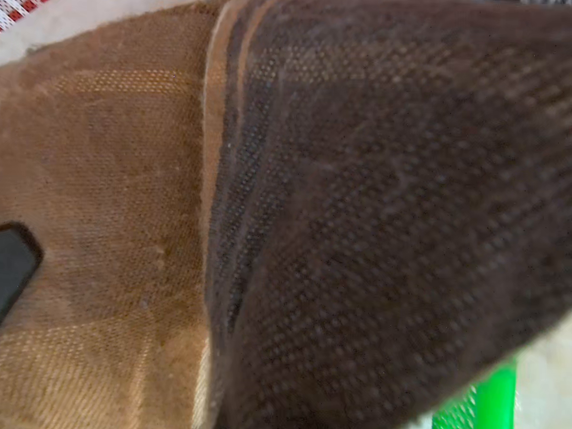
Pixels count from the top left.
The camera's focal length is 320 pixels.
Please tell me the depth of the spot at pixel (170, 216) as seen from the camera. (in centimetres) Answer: 12 centimetres
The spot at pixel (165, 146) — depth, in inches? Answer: 5 inches
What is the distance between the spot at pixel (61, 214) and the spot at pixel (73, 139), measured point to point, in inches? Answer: 1 inch
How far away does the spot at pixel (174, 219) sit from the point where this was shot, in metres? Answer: 0.12 metres
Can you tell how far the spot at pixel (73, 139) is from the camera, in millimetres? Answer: 120 millimetres
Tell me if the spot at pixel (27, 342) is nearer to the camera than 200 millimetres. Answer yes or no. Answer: yes
